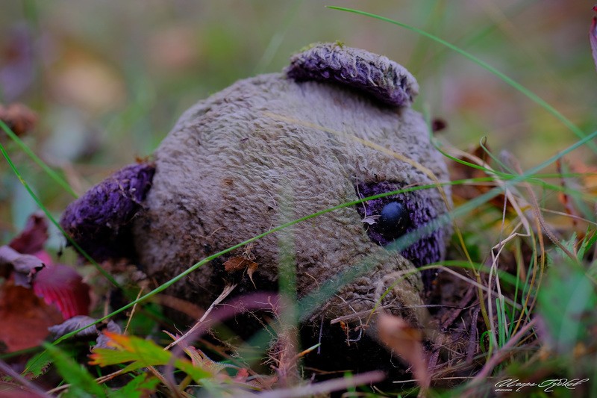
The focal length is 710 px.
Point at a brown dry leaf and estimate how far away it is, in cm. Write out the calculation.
Pixel: (405, 345)
Opposite edges: (383, 313), (429, 383)
Size in pixels = √((429 − 383)² + (383 − 313)²) = 84 px
Physical size ≈ 2.5 cm
Depth = focal length × physical size / size in pixels = 710 × 2.5 / 84 = 21.1 cm
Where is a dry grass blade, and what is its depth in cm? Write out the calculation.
Pixel: (322, 386)
Opposite edges: (236, 396), (384, 375)
Size in pixels = √((384 − 236)² + (396 − 375)²) = 149 px
Physical size ≈ 4.4 cm
Depth = focal length × physical size / size in pixels = 710 × 4.4 / 149 = 21.0 cm
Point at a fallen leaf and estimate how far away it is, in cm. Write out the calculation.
Pixel: (142, 355)
Opposite edges: (94, 349), (212, 375)
Size in pixels = √((212 − 94)² + (375 − 349)²) = 121 px
Physical size ≈ 3.8 cm
Depth = focal length × physical size / size in pixels = 710 × 3.8 / 121 = 22.3 cm
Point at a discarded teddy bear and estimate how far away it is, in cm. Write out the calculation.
Pixel: (290, 172)
Opposite edges: (60, 222), (445, 172)
Size in pixels = √((445 − 60)² + (222 − 172)²) = 388 px
Physical size ≈ 14.7 cm
Depth = focal length × physical size / size in pixels = 710 × 14.7 / 388 = 26.9 cm
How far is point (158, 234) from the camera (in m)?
0.28
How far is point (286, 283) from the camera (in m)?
0.26
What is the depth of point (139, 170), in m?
0.28
